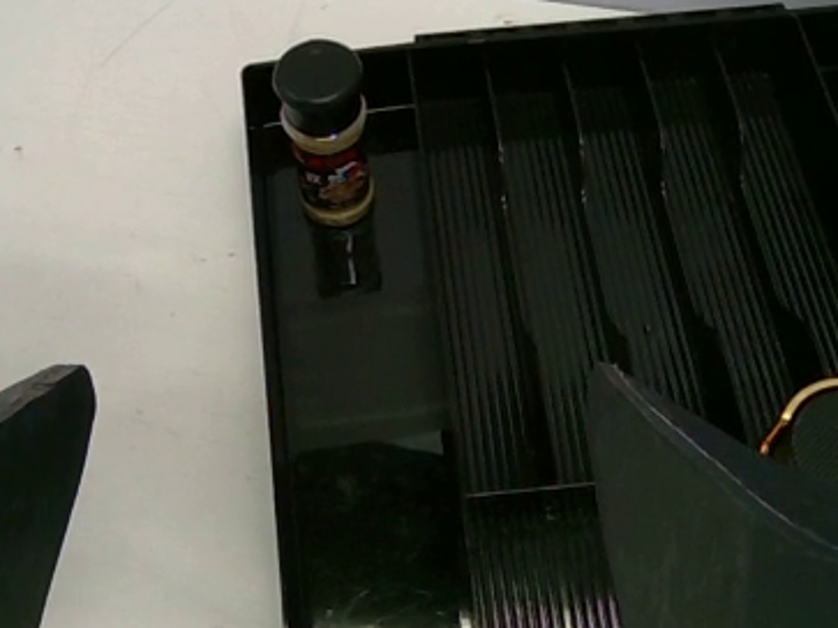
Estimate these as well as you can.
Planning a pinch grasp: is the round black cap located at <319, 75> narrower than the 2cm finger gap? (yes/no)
No.
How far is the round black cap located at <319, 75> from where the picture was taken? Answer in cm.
About 40.8cm.
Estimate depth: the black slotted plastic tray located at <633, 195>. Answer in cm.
About 47.7cm.
